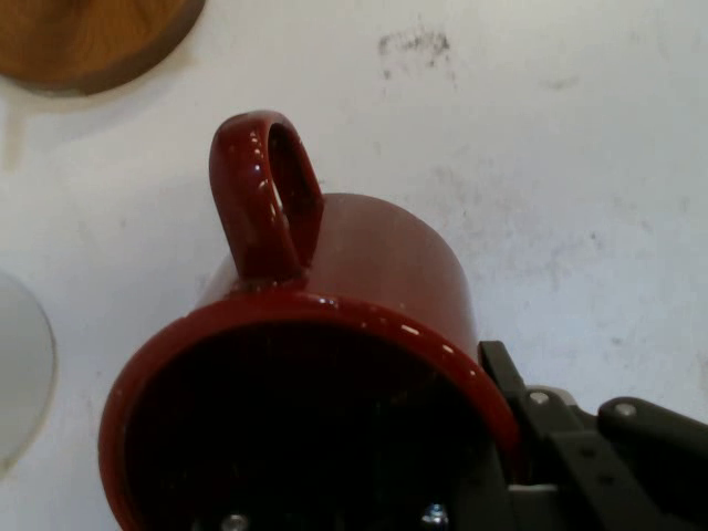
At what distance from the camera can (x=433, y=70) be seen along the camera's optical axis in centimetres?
32.4

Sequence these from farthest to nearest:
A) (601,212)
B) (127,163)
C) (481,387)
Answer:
(127,163), (601,212), (481,387)

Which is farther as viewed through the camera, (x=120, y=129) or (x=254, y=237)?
(x=120, y=129)

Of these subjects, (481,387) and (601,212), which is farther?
(601,212)

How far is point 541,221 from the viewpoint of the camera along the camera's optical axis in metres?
0.289

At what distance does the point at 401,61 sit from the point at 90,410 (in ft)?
0.717

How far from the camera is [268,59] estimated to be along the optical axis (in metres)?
0.344

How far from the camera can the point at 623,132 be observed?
0.296m

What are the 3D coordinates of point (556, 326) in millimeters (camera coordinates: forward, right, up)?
(274, 82, -25)

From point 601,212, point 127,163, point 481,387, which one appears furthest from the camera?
point 127,163

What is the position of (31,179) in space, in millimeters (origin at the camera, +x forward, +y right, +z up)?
(346, -165, 44)

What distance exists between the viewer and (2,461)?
0.984 ft

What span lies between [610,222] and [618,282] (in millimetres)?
26

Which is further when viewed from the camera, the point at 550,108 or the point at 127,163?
the point at 127,163

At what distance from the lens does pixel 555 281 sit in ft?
0.917

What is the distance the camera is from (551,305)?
10.90 inches

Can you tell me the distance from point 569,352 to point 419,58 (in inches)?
6.21

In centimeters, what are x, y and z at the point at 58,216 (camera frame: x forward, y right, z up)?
(33.6, -14.7, 2.4)

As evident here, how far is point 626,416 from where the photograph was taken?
0.427ft

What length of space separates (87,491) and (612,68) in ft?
0.975

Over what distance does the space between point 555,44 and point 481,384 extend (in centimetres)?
23.9

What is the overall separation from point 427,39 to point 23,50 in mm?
211

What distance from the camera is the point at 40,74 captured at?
0.346m
